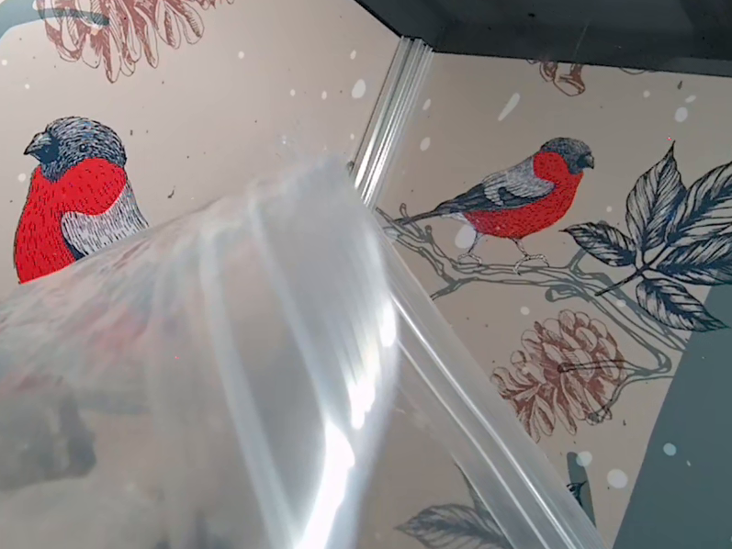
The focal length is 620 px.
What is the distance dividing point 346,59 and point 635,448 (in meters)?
0.570

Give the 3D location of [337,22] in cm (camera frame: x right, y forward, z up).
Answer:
(-4.3, 89.0, 34.0)

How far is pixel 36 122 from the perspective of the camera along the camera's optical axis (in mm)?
571

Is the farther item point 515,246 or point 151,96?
point 515,246

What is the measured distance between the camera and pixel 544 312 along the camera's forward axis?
0.825 metres

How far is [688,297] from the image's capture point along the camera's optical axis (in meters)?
0.759

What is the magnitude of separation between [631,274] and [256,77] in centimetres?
47.9

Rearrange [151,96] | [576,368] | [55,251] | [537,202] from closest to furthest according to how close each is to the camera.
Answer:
[55,251], [151,96], [576,368], [537,202]

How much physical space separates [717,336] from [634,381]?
8.4cm

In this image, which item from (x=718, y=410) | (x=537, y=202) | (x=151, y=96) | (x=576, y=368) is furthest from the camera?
(x=537, y=202)

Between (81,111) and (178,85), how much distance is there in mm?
134

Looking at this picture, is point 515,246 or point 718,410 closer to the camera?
point 718,410

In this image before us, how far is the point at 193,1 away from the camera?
2.253 ft

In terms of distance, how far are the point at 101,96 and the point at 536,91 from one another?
1.844ft

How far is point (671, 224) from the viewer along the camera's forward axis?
30.67 inches

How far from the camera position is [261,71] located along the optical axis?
2.629 feet

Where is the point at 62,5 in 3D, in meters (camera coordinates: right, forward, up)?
(-0.305, 0.560, 0.258)

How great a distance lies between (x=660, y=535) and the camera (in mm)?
731

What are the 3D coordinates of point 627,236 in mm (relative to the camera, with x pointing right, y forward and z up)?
(271, 797, 44)

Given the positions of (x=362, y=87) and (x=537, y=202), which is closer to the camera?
(x=537, y=202)

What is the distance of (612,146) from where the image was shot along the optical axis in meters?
0.825

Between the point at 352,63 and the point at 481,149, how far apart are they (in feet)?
0.716

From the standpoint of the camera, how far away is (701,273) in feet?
2.486
